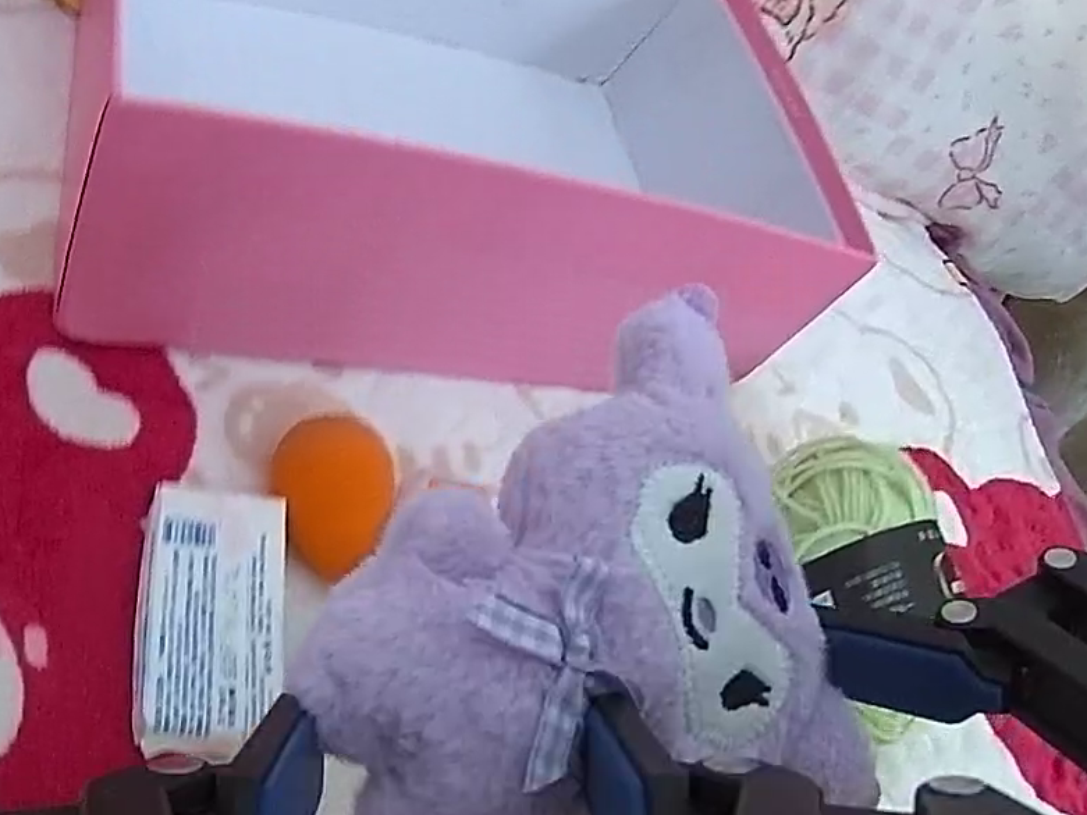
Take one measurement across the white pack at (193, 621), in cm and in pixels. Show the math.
Physical size ≈ 4.3 cm
Edge pixels: (136, 620), (284, 624)
Size in the image = √((284 − 136)² + (624 − 620)²) = 148 px
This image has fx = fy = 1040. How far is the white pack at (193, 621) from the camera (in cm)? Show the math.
Distance = focal length × physical size ÷ size in the image = 1040 × 4.3 ÷ 148 = 30.2 cm
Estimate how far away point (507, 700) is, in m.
0.14
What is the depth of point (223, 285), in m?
0.32
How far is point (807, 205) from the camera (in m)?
0.40
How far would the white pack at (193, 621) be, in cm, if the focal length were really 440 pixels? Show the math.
Distance = focal length × physical size ÷ size in the image = 440 × 4.3 ÷ 148 = 12.8 cm
